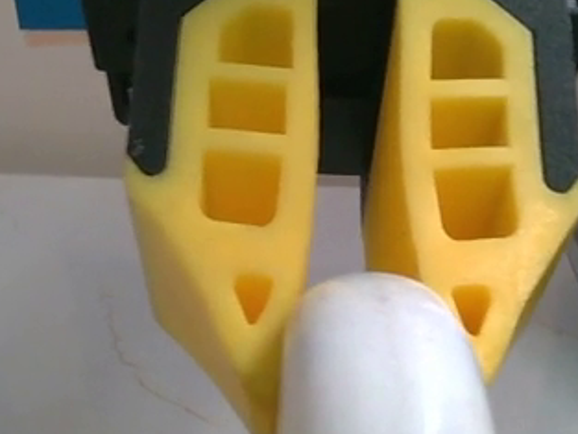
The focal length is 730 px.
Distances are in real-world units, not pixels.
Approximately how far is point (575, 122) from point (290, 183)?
4.1 cm

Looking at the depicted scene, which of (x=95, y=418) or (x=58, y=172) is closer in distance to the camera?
(x=95, y=418)

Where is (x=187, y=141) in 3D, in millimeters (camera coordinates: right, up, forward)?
(-14, 10, 99)

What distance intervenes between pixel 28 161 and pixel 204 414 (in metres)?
0.46

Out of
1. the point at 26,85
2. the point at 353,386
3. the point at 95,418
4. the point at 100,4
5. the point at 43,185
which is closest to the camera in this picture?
the point at 353,386

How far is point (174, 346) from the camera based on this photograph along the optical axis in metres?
0.45

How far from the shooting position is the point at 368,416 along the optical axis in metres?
0.06

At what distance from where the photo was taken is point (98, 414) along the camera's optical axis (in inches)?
15.51

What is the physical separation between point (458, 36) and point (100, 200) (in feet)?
1.86

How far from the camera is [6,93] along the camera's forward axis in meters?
0.73

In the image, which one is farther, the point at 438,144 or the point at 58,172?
the point at 58,172

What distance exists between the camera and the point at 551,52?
0.11 meters

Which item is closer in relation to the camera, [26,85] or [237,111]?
[237,111]

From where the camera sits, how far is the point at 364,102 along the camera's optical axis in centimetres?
15.0

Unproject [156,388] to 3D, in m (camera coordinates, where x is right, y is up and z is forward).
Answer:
(-0.075, -0.097, 0.412)

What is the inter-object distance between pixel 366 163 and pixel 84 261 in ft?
1.40

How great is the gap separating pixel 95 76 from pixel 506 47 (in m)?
0.66

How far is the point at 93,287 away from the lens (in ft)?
1.69

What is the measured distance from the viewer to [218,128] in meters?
0.11

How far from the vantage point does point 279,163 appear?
99mm

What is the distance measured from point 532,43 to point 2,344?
1.386 ft

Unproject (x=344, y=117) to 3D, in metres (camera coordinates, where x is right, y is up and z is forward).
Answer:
(0.012, 0.021, 0.153)

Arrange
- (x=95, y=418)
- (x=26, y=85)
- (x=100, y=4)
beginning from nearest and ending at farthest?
(x=100, y=4) → (x=95, y=418) → (x=26, y=85)
